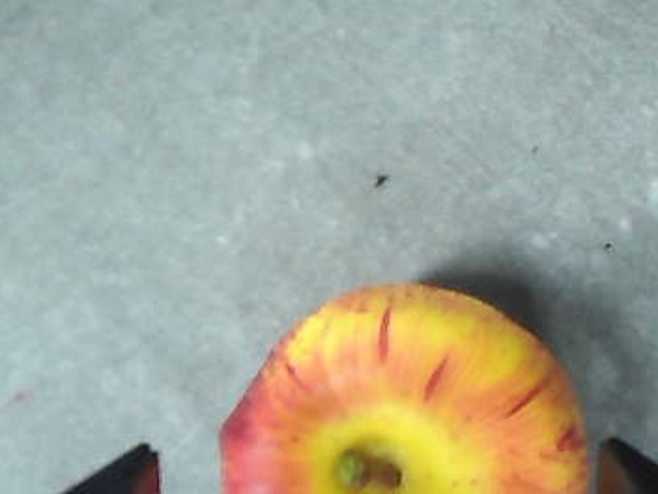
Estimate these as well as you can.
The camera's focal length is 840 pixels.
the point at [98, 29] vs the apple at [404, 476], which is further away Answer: the point at [98, 29]
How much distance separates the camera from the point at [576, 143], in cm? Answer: roughly 20.0 cm
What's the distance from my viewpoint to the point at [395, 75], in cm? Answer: roughly 21.1 cm
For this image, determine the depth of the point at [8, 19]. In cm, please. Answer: roughly 23.5 cm
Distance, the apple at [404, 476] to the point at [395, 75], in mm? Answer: roughly 107 mm
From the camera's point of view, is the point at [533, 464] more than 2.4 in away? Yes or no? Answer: yes
